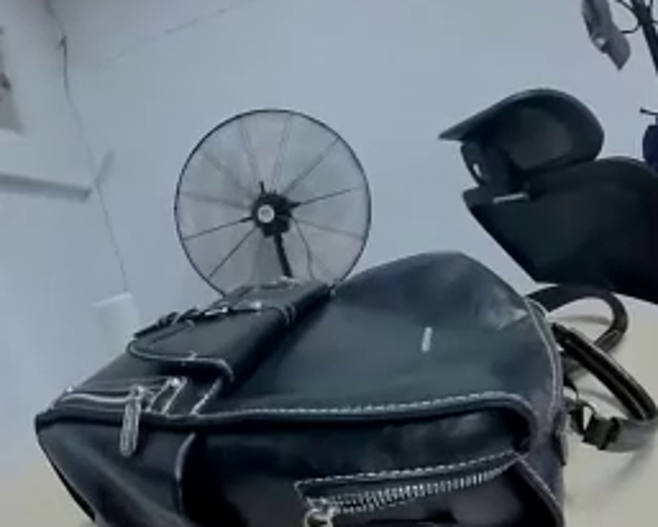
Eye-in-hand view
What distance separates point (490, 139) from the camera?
0.689 metres
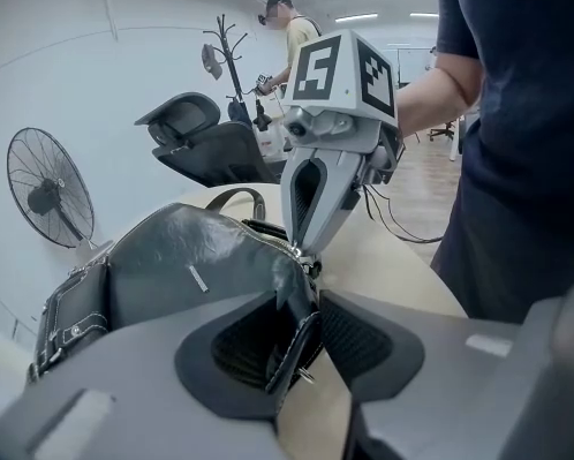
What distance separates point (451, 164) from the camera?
1.491 metres
